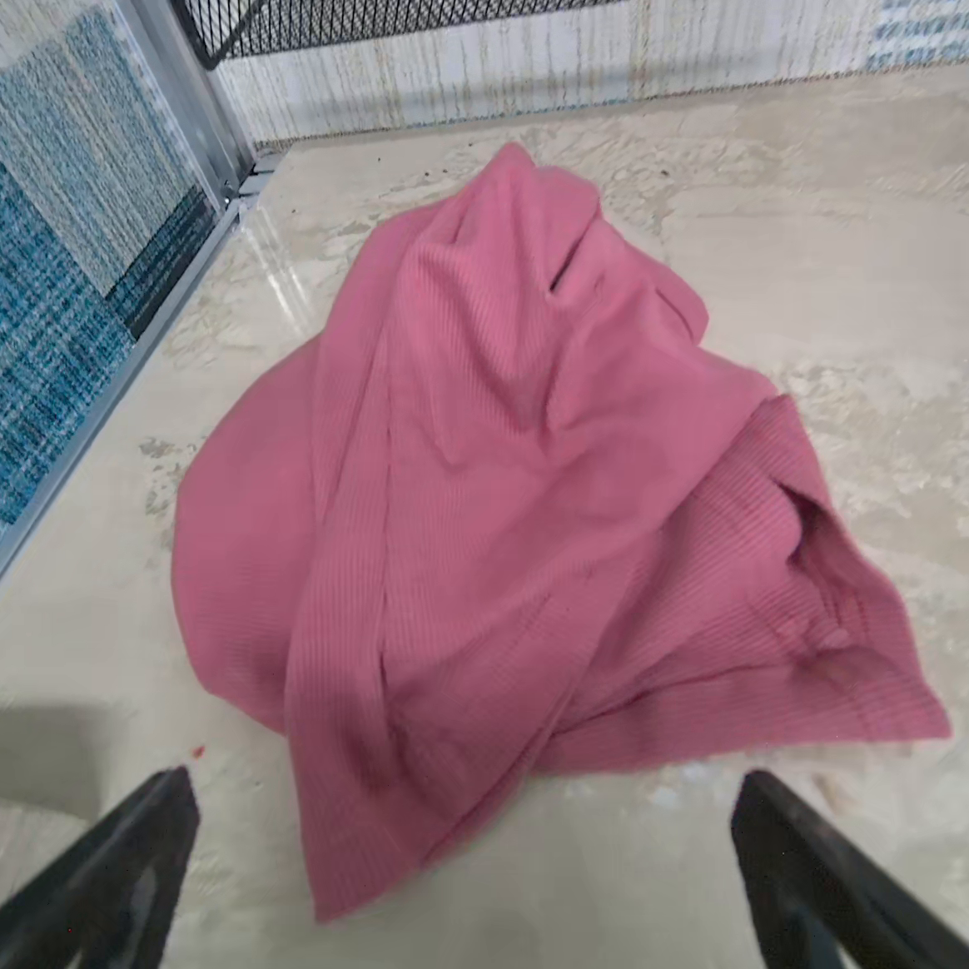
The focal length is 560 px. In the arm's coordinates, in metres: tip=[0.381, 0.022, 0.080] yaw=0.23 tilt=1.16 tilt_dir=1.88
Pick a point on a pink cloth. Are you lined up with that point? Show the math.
Pink cloth: at (516, 556)
Going straight down, the gripper lands at: (502, 864)
Error right in the image ≈ 0.011 m
Error up in the image ≈ 0.061 m
Image right, in the arm's axes = (cos(yaw), sin(yaw)) = (cos(0.23), sin(0.23)) = (0.974, 0.228)
Image up, in the arm's axes = (-sin(yaw), cos(yaw)) = (-0.228, 0.974)
Move = error right · image right + error up · image up = 0.011 · (0.974, 0.228) + 0.061 · (-0.228, 0.974) = (-0.003, 0.062) m
New position = tip + move = (0.381, 0.022) + (-0.003, 0.062) = (0.378, 0.084) m
Length of the move = √((-0.003)² + 0.062²) = 0.062 m
Lined up (within 0.02 m)? 0.062 ≥ 0.02, so no
